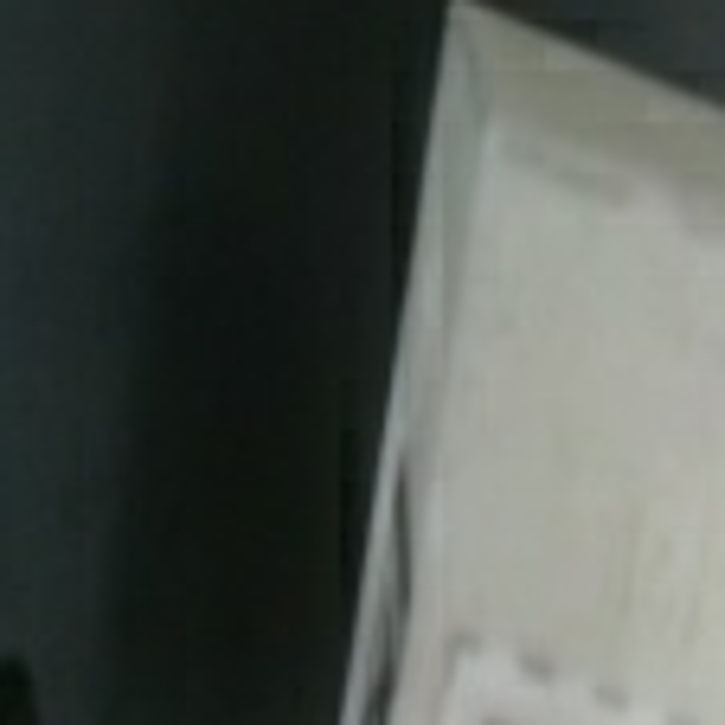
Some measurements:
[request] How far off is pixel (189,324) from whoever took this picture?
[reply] About 3.5 inches.
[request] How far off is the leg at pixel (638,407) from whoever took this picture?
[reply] About 2.4 inches.
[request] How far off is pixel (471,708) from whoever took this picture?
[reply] About 2.5 inches.
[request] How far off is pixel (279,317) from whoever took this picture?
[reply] About 3.5 inches.
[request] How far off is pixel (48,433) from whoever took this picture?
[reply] About 3.6 inches.
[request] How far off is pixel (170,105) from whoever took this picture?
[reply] About 3.4 inches.
